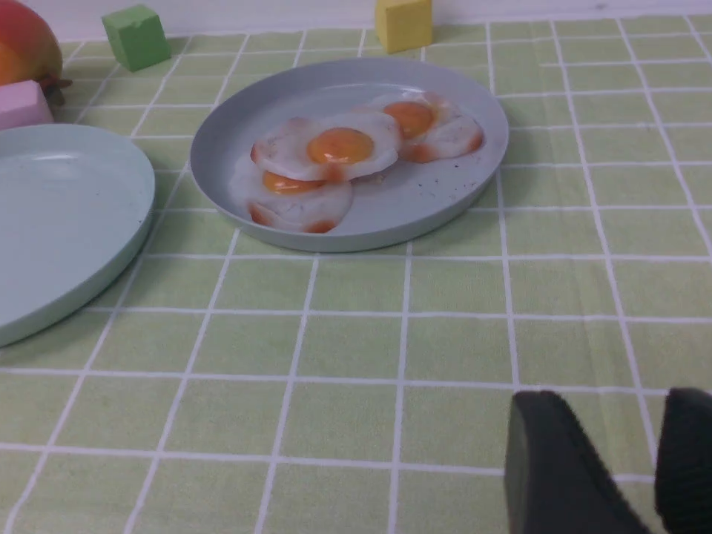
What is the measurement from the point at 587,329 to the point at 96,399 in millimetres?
219

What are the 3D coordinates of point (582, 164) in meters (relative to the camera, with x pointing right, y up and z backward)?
(0.129, 0.058, -0.389)

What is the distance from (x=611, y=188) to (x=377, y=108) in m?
0.155

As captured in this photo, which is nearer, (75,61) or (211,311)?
(211,311)

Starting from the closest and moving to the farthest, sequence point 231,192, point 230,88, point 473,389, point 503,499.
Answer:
point 503,499, point 473,389, point 231,192, point 230,88

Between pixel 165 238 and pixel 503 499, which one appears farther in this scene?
pixel 165 238

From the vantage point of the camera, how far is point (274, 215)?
36.5 centimetres

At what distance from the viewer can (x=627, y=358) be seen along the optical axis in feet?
0.939

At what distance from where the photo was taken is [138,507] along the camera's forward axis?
25.4 centimetres

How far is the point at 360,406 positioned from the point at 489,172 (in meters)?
0.169

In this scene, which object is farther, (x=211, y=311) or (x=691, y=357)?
(x=211, y=311)

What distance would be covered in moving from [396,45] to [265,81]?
115 mm

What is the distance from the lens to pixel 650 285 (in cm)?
31.6

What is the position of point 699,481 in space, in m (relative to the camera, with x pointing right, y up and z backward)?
(0.053, -0.033, -0.105)

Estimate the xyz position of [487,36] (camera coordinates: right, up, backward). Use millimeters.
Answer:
(99, 174, -516)

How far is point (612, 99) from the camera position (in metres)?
0.438

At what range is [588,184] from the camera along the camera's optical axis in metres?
0.375

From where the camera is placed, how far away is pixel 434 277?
1.086 feet

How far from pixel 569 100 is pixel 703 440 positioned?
37.2 cm

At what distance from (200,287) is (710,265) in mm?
247

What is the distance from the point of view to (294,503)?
0.819ft

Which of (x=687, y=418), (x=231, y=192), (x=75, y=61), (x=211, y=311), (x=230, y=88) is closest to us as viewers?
(x=687, y=418)

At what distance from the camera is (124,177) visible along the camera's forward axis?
0.410 metres
